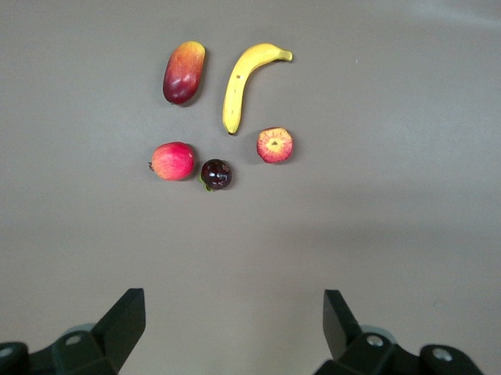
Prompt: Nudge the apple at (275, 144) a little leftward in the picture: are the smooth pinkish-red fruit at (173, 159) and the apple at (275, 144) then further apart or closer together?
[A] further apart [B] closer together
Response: B

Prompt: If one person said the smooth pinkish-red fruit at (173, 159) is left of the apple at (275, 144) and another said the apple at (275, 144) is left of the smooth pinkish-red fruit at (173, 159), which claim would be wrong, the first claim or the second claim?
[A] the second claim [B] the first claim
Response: A

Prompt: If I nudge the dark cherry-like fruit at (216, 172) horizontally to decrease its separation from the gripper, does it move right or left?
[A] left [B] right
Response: B

